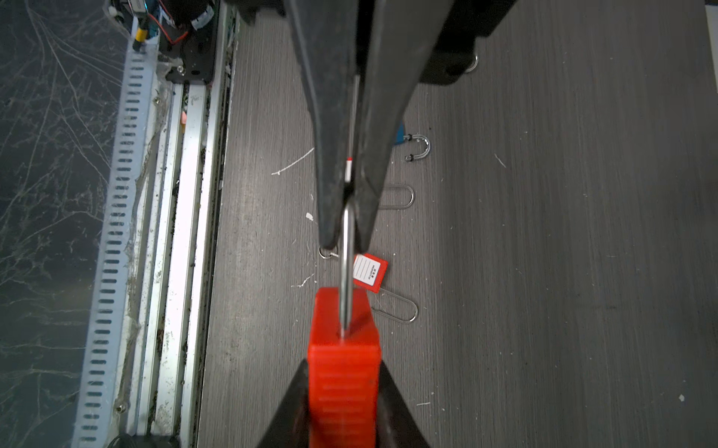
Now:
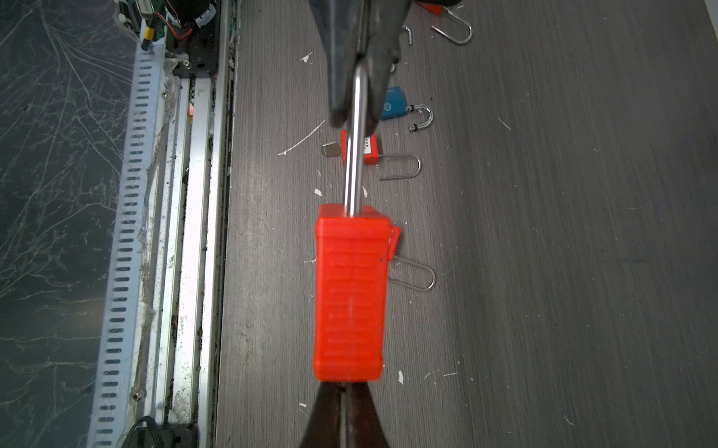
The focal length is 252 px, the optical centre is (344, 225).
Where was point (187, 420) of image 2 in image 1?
[169, 433]
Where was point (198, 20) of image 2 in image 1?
[194, 22]
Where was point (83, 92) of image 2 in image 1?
[70, 90]
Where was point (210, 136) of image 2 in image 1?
[202, 148]
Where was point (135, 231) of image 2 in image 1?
[122, 243]
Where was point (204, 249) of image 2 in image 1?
[192, 265]
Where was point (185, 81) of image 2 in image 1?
[179, 86]
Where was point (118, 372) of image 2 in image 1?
[102, 383]
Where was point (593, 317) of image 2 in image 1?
[562, 358]
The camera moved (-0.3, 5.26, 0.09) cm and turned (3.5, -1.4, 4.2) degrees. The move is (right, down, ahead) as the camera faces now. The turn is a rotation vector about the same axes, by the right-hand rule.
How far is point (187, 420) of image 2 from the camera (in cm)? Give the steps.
Same point in image 1: (169, 433)
Lens distortion: small, but non-square pixels can throw off triangulation
Depth by eye ≈ 28.0 cm
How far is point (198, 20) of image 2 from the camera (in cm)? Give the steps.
Same point in image 1: (194, 22)
Lens distortion: small, but non-square pixels can throw off triangulation
Depth by eye ≈ 35.2 cm
